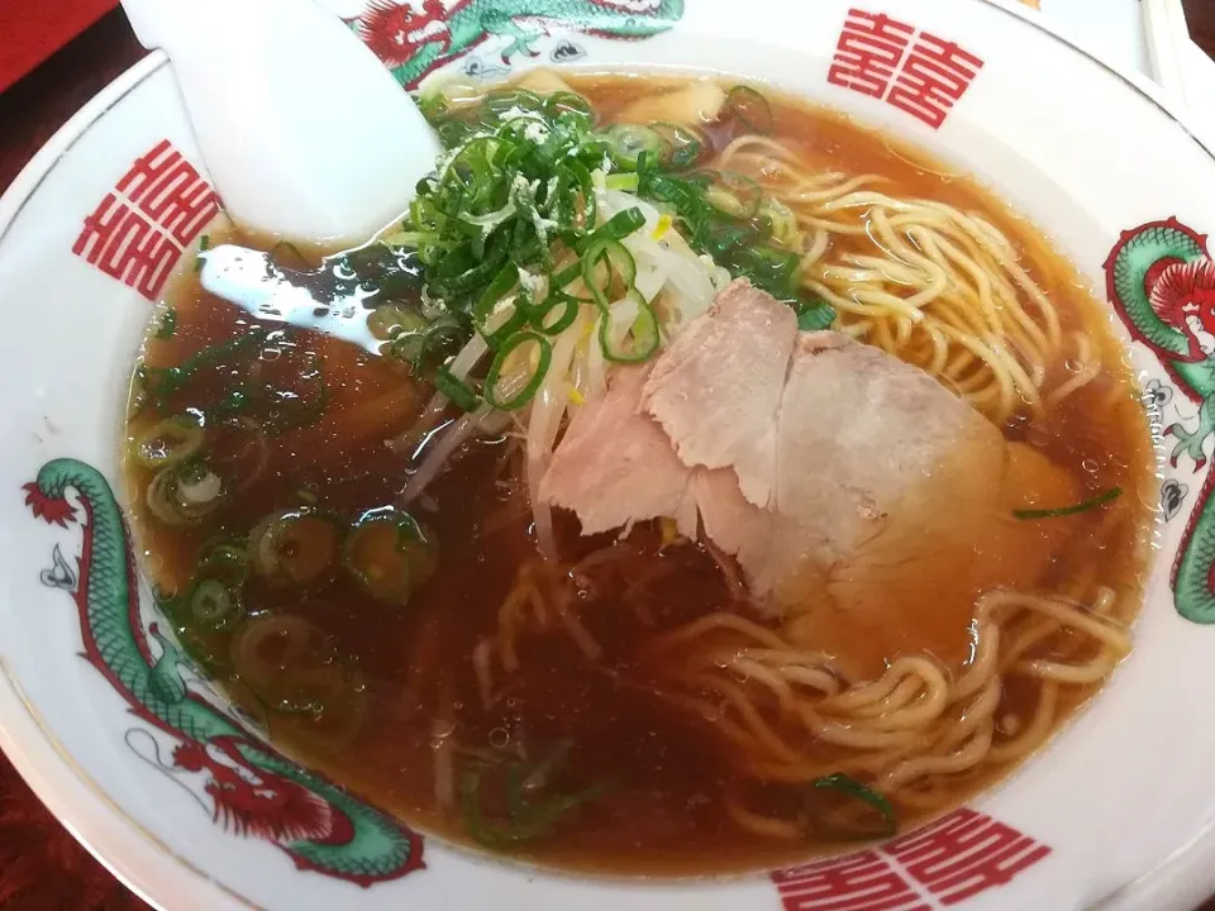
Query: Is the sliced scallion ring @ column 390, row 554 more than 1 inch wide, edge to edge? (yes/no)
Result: no
